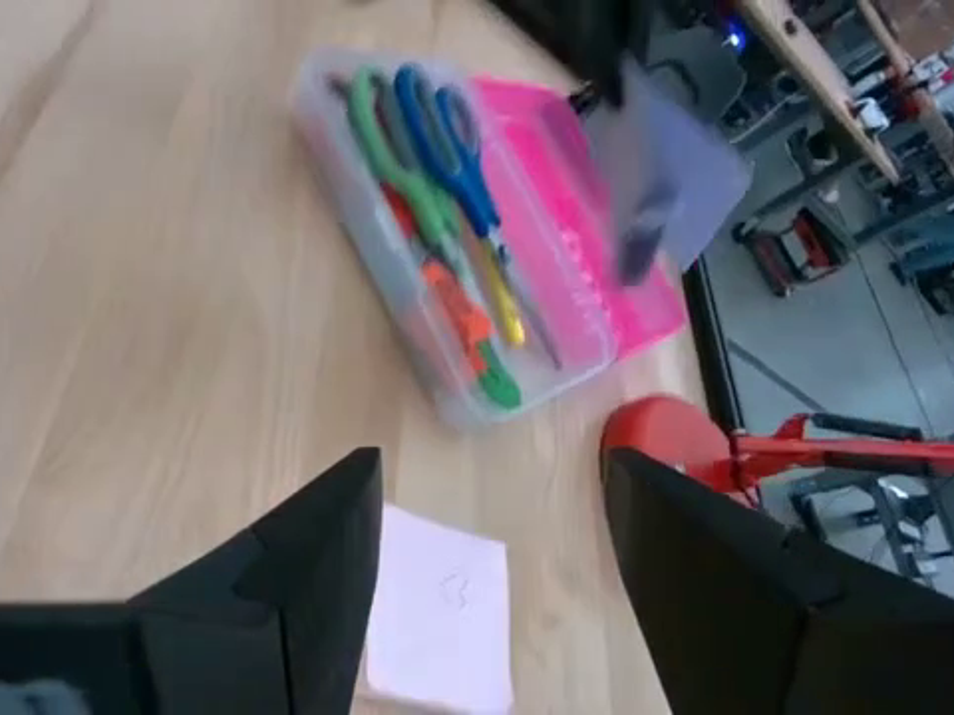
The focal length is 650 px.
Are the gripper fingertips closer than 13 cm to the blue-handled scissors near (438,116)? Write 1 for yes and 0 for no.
0
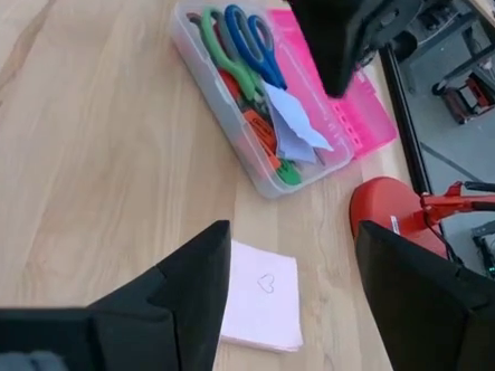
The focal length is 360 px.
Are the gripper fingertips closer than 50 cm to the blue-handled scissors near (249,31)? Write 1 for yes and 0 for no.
1
